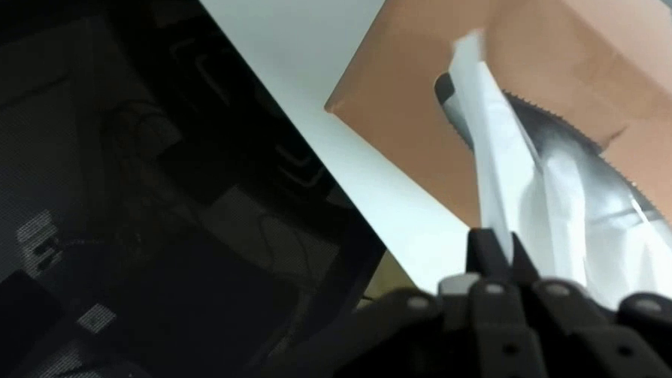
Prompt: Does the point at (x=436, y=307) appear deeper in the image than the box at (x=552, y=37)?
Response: No.

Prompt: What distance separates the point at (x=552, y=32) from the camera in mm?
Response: About 205 millimeters.

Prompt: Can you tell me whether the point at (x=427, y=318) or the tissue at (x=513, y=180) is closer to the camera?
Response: The point at (x=427, y=318).

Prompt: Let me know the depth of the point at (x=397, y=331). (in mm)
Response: About 108 millimeters.

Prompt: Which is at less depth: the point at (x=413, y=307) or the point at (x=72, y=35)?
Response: The point at (x=413, y=307).

